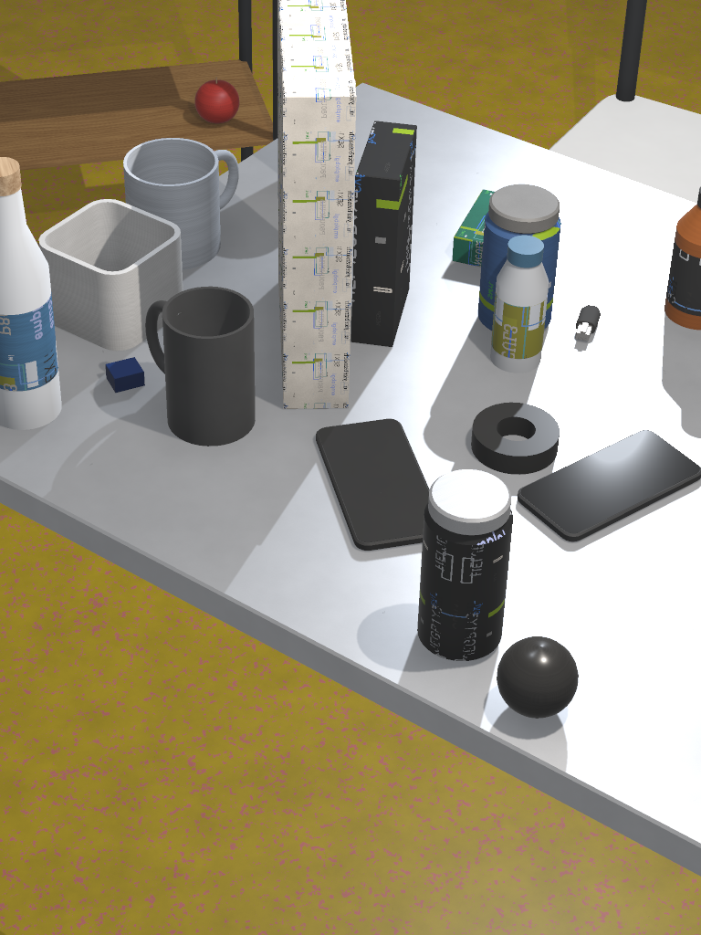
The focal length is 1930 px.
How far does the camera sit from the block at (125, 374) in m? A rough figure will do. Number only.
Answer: 1.6
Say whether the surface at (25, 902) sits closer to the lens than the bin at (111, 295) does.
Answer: no
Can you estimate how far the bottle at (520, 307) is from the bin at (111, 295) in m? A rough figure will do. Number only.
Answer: 0.3
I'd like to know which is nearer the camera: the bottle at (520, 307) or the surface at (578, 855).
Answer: bottle at (520, 307)
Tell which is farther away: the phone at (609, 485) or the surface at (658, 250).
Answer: surface at (658, 250)
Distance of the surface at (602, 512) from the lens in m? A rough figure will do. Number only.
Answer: 1.5
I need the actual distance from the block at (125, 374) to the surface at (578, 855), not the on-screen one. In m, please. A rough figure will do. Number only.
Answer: 1.0
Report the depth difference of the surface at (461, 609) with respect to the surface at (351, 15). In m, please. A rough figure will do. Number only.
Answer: -2.7
